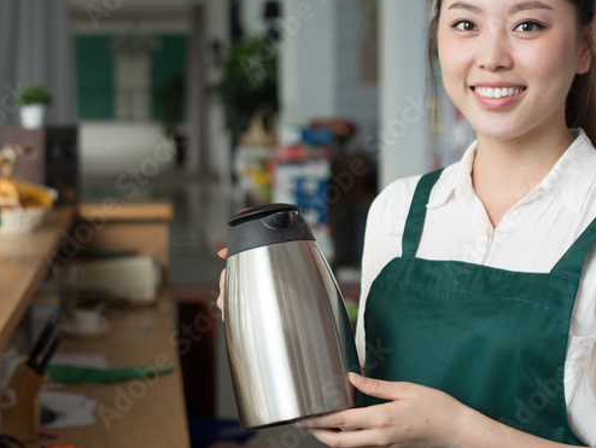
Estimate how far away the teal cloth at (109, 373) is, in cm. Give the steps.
Edge pixels: (46, 369), (172, 372)
Actual span ~ 37.3 cm
Span in the image = sqrt((172 - 46)**2 + (372 - 369)**2) = 126 px
Focal length ~ 1070 px
Distance = focal length * actual span / span in the image = 1070 * 37.3 / 126 = 316.8 cm
